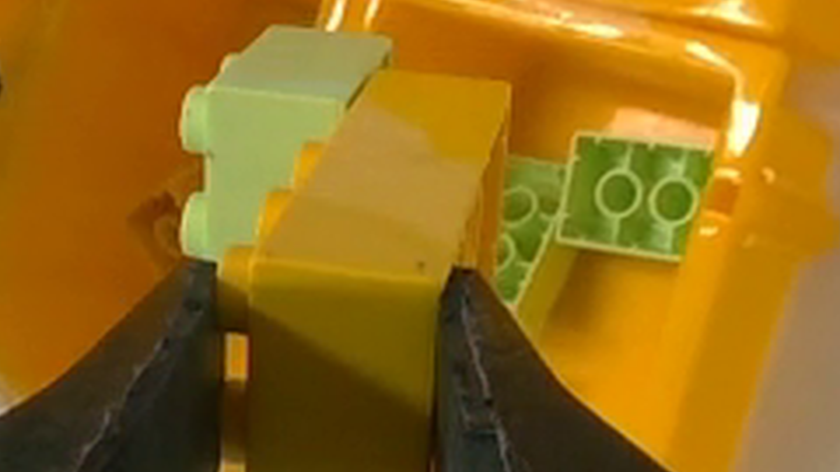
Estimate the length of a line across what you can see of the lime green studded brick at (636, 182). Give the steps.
True size ~ 3.0 cm
Endpoints: (627, 254), (642, 143)
Apparent size = sqrt((642 - 627)**2 + (254 - 143)**2) = 112 px
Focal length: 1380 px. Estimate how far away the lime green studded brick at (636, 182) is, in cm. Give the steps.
Depth = focal length * true size / apparent size = 1380 * 3.0 / 112 = 37.0 cm
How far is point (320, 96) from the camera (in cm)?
18.0
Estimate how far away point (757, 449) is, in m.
0.36
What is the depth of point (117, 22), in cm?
45.0
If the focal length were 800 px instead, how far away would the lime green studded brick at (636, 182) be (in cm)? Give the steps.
Depth = focal length * true size / apparent size = 800 * 3.0 / 112 = 21.4 cm
